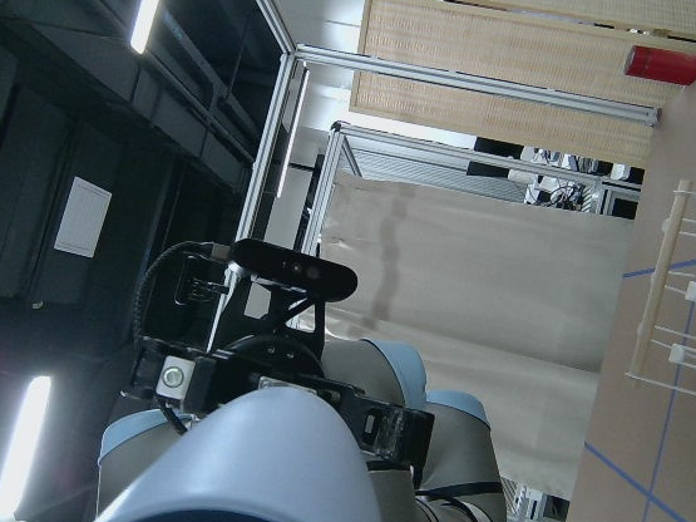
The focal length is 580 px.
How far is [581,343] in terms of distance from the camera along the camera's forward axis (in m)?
1.867

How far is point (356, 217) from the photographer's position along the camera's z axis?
2088 millimetres

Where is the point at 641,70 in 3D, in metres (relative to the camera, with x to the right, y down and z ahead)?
(0.629, -0.408, 1.260)

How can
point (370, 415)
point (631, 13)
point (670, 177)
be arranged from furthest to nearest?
1. point (631, 13)
2. point (670, 177)
3. point (370, 415)

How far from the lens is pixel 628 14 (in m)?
1.769

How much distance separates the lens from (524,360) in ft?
6.162

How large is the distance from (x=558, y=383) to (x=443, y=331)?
0.394 metres

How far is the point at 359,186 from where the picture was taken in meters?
2.099

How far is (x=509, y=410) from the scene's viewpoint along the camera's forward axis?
6.116ft

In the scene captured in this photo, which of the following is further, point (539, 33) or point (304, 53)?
point (539, 33)

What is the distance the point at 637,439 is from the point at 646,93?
114.5cm

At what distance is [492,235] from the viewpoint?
6.473ft

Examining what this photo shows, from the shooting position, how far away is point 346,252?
6.829 feet

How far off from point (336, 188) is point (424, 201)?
32.3cm

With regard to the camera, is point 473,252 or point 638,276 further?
point 473,252

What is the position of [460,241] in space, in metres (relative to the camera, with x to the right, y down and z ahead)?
(0.386, -0.066, 1.995)

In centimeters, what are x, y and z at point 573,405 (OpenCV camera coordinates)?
(70.5, 45.3, 182.3)

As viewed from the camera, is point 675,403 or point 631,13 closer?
point 675,403

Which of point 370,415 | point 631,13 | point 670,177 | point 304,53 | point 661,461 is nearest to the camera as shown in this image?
point 370,415

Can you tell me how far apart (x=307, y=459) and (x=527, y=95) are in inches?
55.44

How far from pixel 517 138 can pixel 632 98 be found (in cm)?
34.9

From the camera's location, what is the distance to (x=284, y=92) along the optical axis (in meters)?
1.497

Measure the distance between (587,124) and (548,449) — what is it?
40.53 inches
